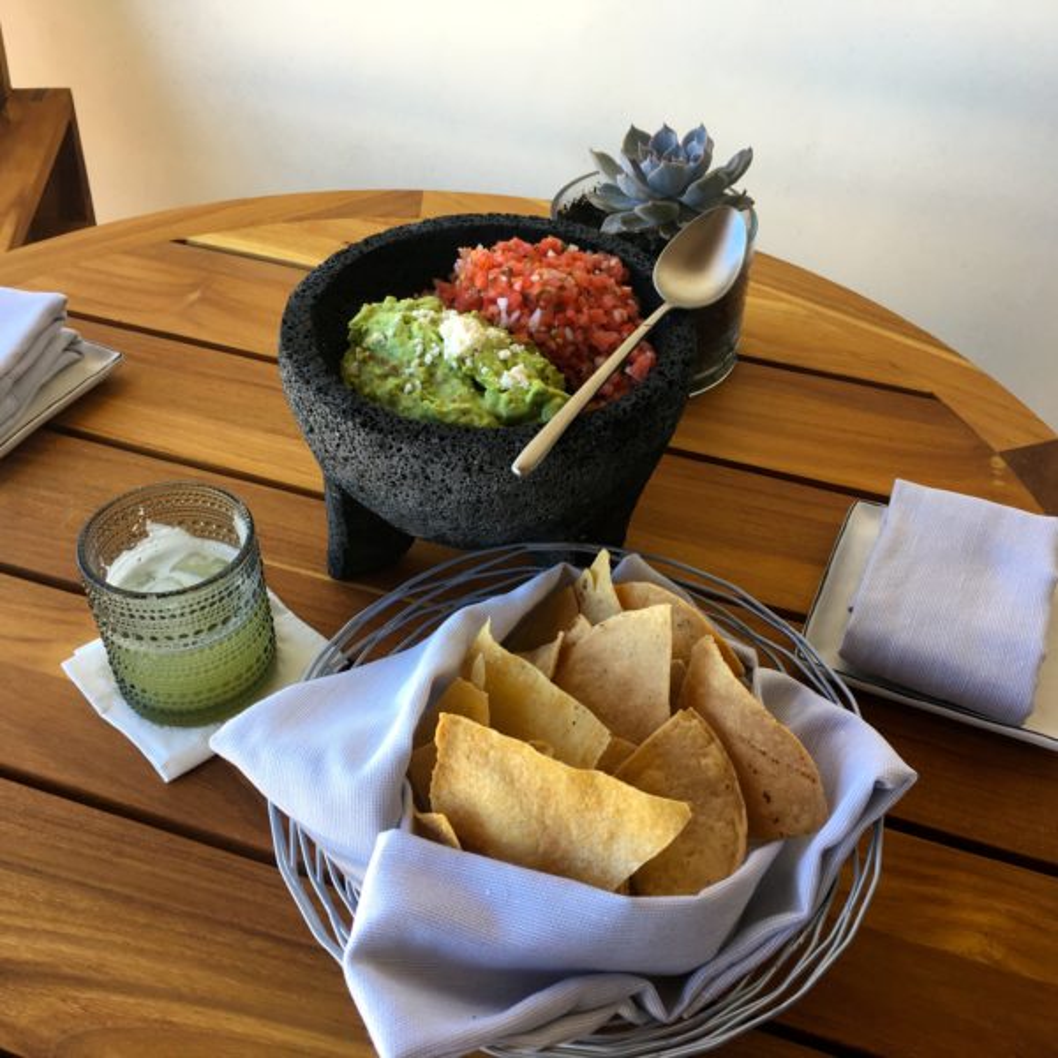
Prompt: Please work out how wide the pile of tortilla chips is. Round it.
Response: around 16cm

Prompt: 40cm wide hole, the molcajete bowl at pixel 452,457 pass or not
(Y/N)
Response: Y

Prompt: Which is closer to the camera if you compare the silver serving spoon at pixel 681,288 and the pile of tortilla chips?
Response: the pile of tortilla chips

